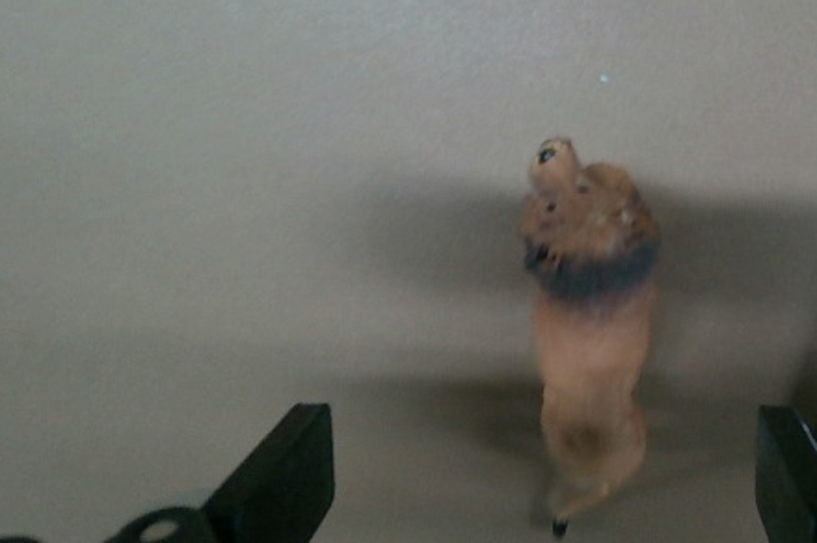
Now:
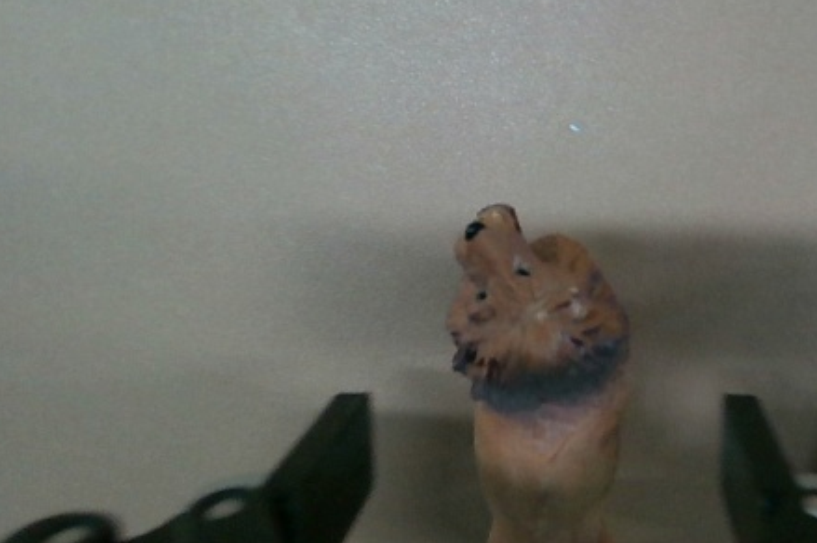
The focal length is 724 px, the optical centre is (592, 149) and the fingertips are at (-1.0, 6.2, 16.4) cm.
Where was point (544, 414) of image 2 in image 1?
[596, 301]
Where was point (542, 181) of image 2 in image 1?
[576, 125]
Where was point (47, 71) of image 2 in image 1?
[144, 29]
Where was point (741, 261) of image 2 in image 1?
[744, 193]
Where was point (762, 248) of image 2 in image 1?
[761, 182]
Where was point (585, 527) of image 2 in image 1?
[623, 396]
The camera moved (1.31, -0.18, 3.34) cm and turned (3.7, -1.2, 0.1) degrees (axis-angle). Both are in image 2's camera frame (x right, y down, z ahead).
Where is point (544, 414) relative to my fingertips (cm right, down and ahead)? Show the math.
Match in image 1: (596, 301)
Lens distortion: small
Corrected for the turn = (596, 301) rotated by (-3.7, 1.2, -0.1) degrees = (612, 351)
Disparity in x = 612 - 544 = 68 px
Pixels from centre = 612 - 592 = 20 px
Depth = (focal length * move right - pixels from centre * move ahead) / disparity = (724 * 1.31 - 20 * 3.34) / 68 = (948.44 - 66.8) / 68 = 881.64 / 68 = 13.0 cm
Right of the camera = (x - centre x) * depth / focal length = (544 - 592) * 13.0 / 724 = -0.9 cm
Down from the camera = (y - centre y) * depth / focal length = (414 - 149) * 13.0 / 724 = 4.8 cm
From the fingertips = (right, down, depth) - fingertips = (-0.9, 4.8, 13.0) - (-1.0, 6.2, 16.4) = (0.1, -1.4, -3.4) cm
Is that point where the fingertips would close? maybe
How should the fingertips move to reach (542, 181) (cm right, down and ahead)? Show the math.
Match in image 1: (576, 125)
Lens distortion: small
Corrected for the turn = (576, 125) rotated by (-3.7, 1.2, -0.1) degrees = (591, 172)
Disparity in x = 591 - 542 = 49 px
Pixels from centre = 591 - 592 = -1 px
Depth = (focal length * move right - pixels from centre * move ahead) / disparity = (724 * 1.31 - (-1) * 3.34) / 49 = (948.44 - (-3.34)) / 49 = 951.78 / 49 = 19.4 cm
Right of the camera = (x - centre x) * depth / focal length = (542 - 592) * 19.4 / 724 = -1.3 cm
Down from the camera = (y - centre y) * depth / focal length = (181 - 149) * 19.4 / 724 = 0.9 cm
From the fingertips = (right, down, depth) - fingertips = (-1.3, 0.9, 19.4) - (-1.0, 6.2, 16.4) = (-0.3, -5.3, 3.0) cm
Is that point where the fingertips would close? no
